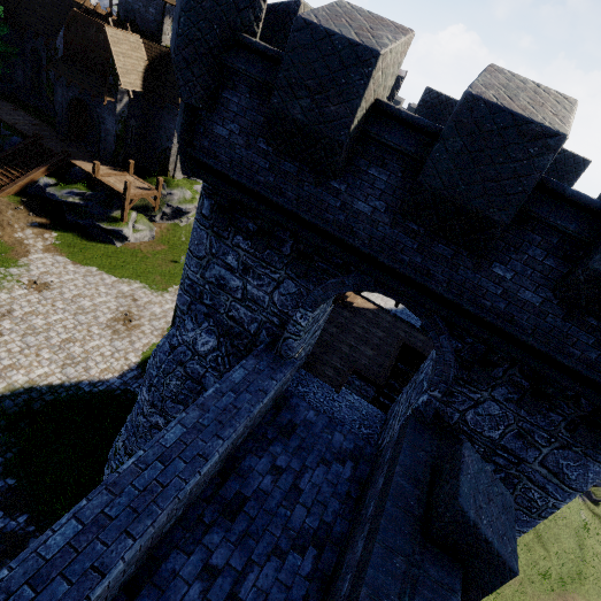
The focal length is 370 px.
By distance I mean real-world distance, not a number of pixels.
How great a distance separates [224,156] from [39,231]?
81.8 ft

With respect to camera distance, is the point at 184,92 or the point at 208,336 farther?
the point at 208,336

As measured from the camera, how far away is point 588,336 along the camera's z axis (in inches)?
211

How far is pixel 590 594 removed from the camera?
23.7 metres

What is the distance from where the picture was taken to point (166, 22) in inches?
1124

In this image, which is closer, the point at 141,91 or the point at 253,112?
the point at 253,112

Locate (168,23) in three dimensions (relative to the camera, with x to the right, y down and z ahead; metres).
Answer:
(-10.02, -21.10, 28.82)

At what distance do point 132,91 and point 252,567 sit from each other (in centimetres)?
3231

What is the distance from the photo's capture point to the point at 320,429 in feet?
28.1

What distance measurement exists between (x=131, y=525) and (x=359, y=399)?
6.93 meters

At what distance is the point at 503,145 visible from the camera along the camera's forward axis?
4.58 metres

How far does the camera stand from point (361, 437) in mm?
9406

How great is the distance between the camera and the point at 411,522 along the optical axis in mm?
5498

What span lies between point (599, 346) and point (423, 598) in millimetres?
4353

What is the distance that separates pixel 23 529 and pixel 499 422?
52.8 feet

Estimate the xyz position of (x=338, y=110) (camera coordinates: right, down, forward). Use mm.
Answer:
(555, -2718, 5304)

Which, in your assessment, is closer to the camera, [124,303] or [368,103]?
[368,103]

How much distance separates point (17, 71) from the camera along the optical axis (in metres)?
34.6

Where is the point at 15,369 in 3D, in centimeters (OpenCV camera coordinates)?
(-1327, 324, 1768)

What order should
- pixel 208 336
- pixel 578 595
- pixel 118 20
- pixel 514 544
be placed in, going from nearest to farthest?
pixel 514 544 < pixel 208 336 < pixel 578 595 < pixel 118 20

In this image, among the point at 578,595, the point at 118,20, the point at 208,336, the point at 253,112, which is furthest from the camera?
the point at 118,20

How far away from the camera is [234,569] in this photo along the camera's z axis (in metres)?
5.75

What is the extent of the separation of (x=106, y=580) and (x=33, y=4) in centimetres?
4421
